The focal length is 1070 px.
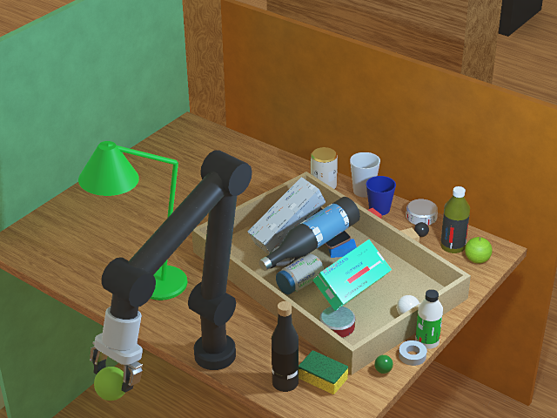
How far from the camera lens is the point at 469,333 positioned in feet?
11.18

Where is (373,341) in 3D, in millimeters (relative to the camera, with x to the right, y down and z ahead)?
(218, 304, 2448)

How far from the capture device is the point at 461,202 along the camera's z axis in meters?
2.73

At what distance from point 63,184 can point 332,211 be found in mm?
811

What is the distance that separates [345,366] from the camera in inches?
95.17

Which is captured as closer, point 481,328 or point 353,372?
point 353,372

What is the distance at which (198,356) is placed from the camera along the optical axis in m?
2.46

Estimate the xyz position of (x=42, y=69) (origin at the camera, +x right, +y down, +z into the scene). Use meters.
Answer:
(-0.620, -0.366, 2.807)

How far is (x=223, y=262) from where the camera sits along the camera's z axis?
2327 millimetres

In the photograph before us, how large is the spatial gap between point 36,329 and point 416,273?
1.17 meters

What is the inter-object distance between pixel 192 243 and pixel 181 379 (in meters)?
0.86

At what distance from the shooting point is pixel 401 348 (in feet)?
8.17

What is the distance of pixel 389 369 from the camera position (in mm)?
2432

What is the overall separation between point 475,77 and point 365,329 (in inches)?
62.09

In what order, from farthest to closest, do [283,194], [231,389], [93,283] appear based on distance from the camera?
[283,194] → [93,283] → [231,389]

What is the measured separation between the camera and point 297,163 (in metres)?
3.15

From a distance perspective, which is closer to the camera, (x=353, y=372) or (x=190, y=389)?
(x=353, y=372)
